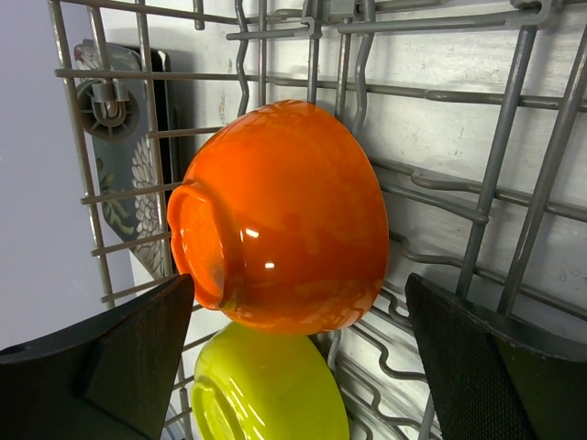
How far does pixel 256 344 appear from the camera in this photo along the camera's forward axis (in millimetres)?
200

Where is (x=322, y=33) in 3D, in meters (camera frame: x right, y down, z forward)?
(0.009, -0.080, 0.149)

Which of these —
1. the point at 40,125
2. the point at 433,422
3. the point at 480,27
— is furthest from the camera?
the point at 40,125

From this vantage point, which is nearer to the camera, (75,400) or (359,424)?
(75,400)

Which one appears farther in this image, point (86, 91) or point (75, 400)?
point (86, 91)

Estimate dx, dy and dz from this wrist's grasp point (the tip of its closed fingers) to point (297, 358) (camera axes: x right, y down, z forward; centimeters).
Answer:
(0.0, 5.5, 4.7)

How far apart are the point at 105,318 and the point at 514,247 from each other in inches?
4.92

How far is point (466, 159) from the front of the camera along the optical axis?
123 mm

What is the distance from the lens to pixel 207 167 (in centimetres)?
14.6

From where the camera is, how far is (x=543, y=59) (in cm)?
9.9

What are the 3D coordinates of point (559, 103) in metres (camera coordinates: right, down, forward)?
(0.072, -0.034, 0.098)

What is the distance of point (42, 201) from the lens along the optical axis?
481 millimetres

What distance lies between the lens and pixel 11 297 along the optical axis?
1.626 feet

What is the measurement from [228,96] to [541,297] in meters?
0.201

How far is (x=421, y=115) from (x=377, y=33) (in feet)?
0.121

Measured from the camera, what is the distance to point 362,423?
0.201 metres

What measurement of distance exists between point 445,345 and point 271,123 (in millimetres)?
102

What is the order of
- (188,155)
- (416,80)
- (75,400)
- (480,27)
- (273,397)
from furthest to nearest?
1. (188,155)
2. (273,397)
3. (416,80)
4. (480,27)
5. (75,400)

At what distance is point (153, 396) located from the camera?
0.107m

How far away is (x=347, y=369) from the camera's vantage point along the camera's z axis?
0.199 metres

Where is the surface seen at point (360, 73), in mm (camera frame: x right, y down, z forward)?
(24, -60, 141)

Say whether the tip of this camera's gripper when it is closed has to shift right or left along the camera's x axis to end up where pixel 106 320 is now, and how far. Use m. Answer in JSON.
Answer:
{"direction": "left", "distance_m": 0.049}

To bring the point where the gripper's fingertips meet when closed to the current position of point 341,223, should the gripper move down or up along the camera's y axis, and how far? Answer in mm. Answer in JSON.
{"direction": "up", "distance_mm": 19}

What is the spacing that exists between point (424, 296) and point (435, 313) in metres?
0.012

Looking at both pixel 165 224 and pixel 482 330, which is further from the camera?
pixel 165 224

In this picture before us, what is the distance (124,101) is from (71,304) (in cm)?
49.4

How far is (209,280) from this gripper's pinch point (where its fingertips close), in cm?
3.9
